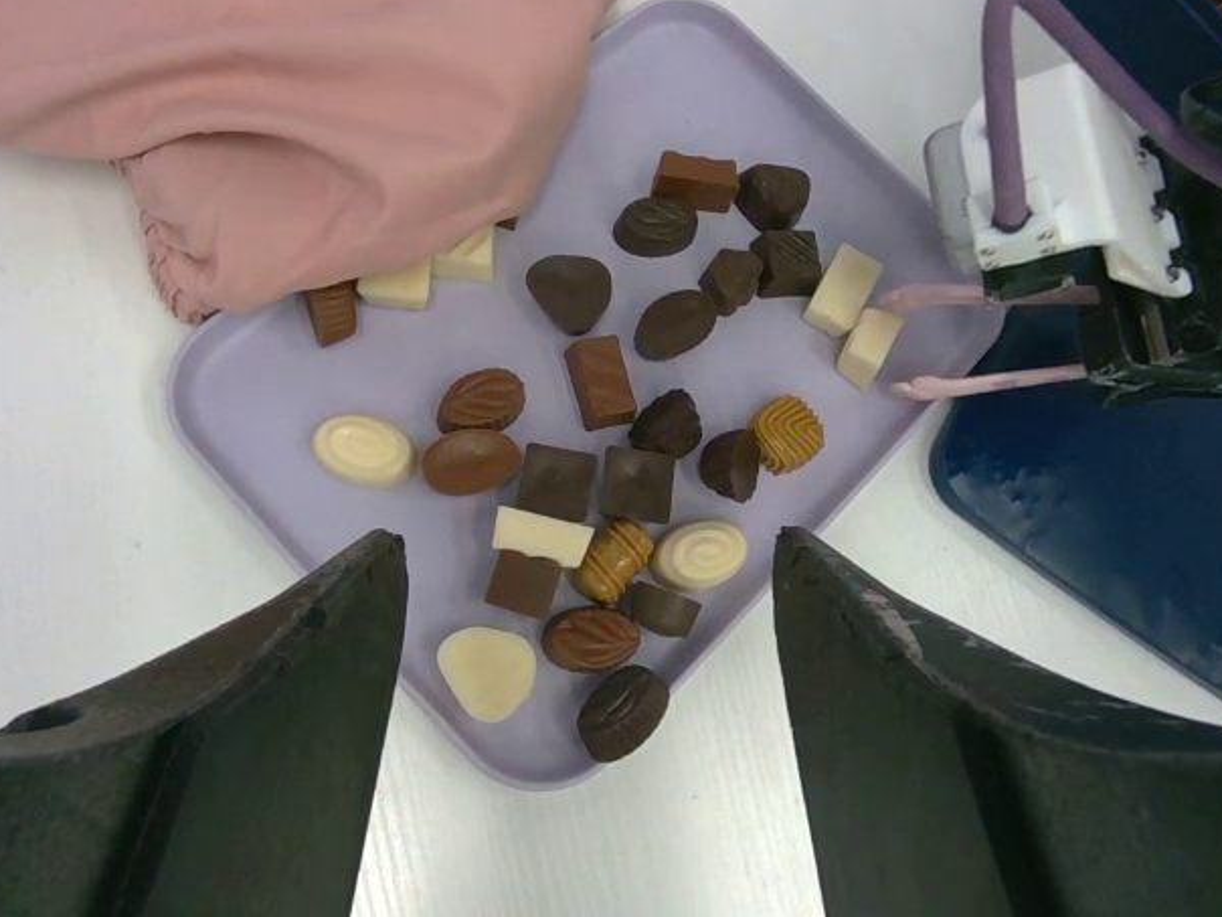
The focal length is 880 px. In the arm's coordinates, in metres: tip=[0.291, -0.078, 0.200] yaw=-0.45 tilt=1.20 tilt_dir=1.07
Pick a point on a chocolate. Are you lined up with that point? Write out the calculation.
Chocolate: at (599, 379)
Going straight down, the gripper lands at: (527, 636)
Offset right in the picture ≈ 0.025 m
Offset up in the picture ≈ 0.098 m
Picture right, in the arm's axes = (cos(yaw), sin(yaw)) = (cos(-0.45), sin(-0.45)) = (0.900, -0.435)
Picture up, in the arm's axes = (-sin(yaw), cos(yaw)) = (0.435, 0.900)
Move = offset right * picture right + offset up * picture up = 0.025 * (0.900, -0.435) + 0.098 * (0.435, 0.900) = (0.065, 0.077) m
New position = tip + move = (0.291, -0.078) + (0.065, 0.077) = (0.356, -0.001) m
Distance to move = sqrt(0.065^2 + 0.077^2) = 0.101 m
Lined up (within 0.02 m)? 0.101 >= 0.02, so no
